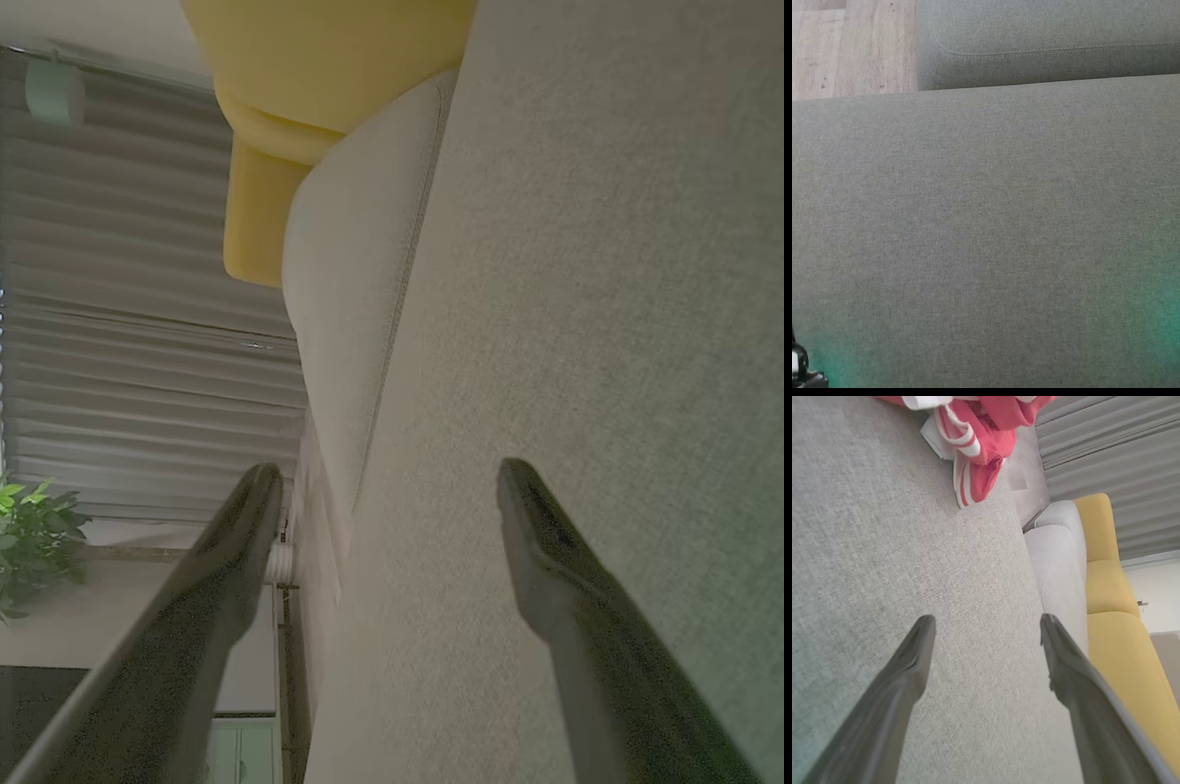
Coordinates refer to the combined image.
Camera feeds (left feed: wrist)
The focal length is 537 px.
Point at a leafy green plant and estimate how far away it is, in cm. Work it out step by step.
Position in the image: (21, 539)
Edge pixels: (16, 617), (31, 487)
Apparent size = sqrt((31 - 16)^2 + (617 - 487)^2) = 131 px
Actual size: about 77.4 cm
Distance = focal length * actual size / apparent size = 537 * 77.4 / 131 = 317.3 cm
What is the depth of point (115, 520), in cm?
405.0
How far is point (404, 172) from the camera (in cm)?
56.6
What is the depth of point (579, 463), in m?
0.167
